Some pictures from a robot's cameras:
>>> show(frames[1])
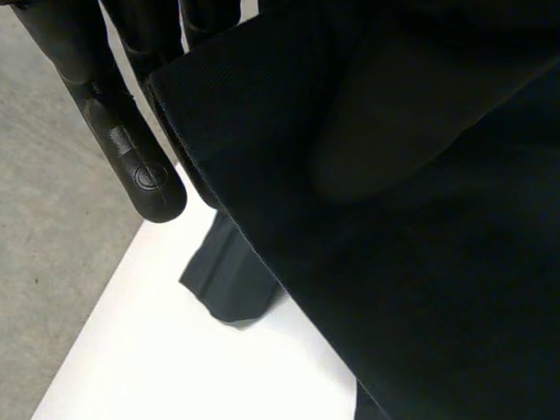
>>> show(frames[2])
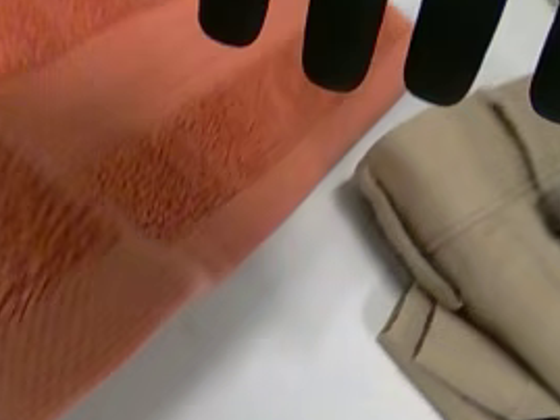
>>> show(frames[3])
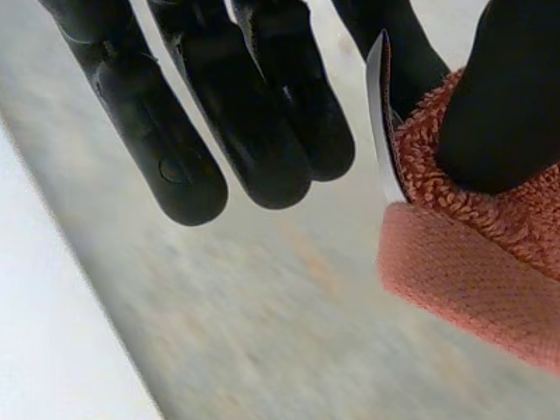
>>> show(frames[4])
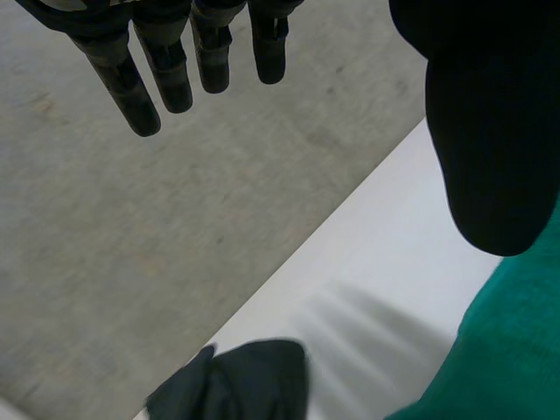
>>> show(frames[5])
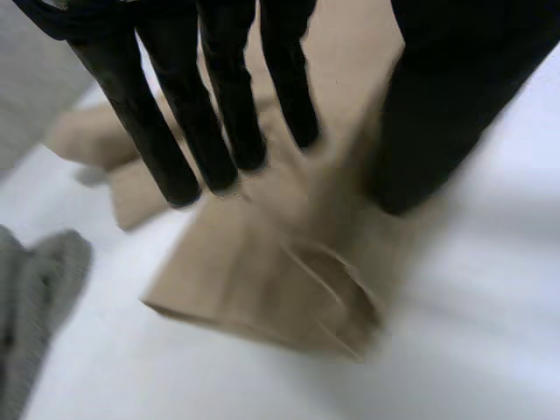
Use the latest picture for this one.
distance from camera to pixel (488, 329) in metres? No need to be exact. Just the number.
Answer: 0.17
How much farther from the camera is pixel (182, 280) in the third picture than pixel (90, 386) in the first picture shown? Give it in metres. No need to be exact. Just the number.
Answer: 0.10
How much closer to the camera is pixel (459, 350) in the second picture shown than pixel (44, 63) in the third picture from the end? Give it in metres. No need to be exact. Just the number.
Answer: 0.53
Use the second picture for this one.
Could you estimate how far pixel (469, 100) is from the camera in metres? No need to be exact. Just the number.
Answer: 0.28
